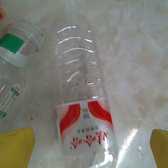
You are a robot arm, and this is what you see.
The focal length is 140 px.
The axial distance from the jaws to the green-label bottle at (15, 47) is 8.3 centimetres.
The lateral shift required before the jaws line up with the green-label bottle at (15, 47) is 8.5 centimetres to the left.
